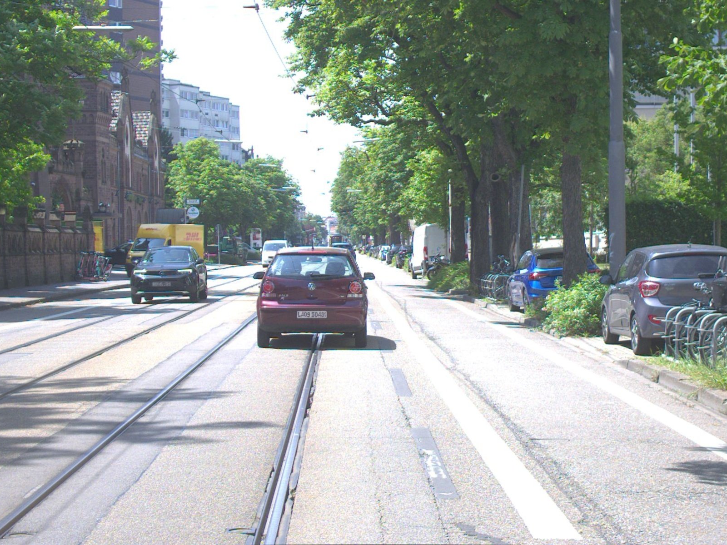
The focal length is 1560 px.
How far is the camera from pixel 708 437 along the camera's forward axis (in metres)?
12.5

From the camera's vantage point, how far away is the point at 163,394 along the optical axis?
15.8 meters

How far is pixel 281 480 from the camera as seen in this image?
10.3 m

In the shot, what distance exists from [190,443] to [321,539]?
405 centimetres

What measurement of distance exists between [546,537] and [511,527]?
366mm

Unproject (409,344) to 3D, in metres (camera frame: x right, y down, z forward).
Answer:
(0.68, 1.07, 23.12)

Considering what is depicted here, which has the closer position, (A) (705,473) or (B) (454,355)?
(A) (705,473)

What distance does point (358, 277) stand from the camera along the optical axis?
2190 cm

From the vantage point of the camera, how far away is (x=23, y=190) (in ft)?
199

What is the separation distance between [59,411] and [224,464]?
4037mm

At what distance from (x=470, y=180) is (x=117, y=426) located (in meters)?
46.1

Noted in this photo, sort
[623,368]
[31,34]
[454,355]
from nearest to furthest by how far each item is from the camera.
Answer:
[623,368]
[454,355]
[31,34]

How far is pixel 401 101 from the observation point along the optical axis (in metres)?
61.2

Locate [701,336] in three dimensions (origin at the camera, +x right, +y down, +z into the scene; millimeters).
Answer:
(3714, 697, 17101)

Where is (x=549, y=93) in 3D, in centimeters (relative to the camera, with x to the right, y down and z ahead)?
(342, -326, 2862)

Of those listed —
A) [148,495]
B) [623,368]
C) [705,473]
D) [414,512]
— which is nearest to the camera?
[414,512]

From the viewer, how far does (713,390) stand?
15.6 metres

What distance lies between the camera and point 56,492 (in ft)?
32.4

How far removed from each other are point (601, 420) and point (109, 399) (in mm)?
4893

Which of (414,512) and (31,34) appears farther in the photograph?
(31,34)

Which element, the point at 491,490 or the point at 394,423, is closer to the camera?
the point at 491,490

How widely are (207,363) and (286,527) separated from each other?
1168 cm

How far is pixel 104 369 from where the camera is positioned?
19.0 meters
